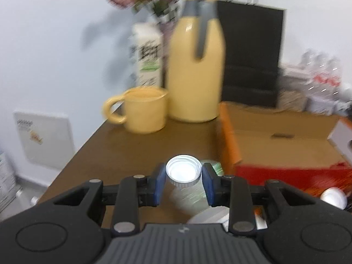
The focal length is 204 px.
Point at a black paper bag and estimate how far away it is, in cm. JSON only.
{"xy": [251, 53], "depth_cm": 56.7}
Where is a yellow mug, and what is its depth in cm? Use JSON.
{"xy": [142, 110], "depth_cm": 41.5}
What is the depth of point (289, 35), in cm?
62.9
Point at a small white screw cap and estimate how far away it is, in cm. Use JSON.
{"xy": [184, 172], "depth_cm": 14.2}
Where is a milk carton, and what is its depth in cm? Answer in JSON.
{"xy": [147, 55], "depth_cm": 53.3}
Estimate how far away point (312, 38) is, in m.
0.620
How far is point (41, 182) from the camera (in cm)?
103.3
